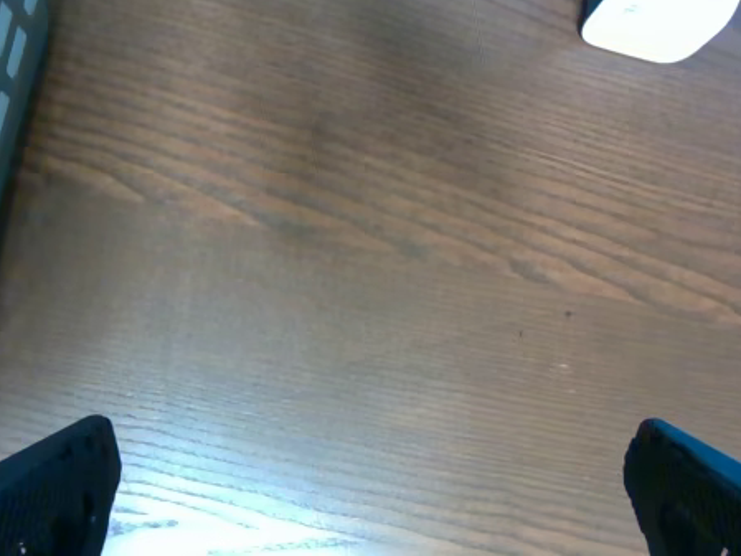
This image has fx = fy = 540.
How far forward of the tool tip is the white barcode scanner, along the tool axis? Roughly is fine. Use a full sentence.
Along where the gripper points, the separation between its tips and the white barcode scanner is 33 cm.
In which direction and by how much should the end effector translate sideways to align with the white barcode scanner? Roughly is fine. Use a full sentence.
The lateral shift required before the jaws line up with the white barcode scanner is 19 cm right.
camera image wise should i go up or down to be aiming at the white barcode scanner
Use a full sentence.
For the fingers to point right at the white barcode scanner, the wrist-cam view says move up.
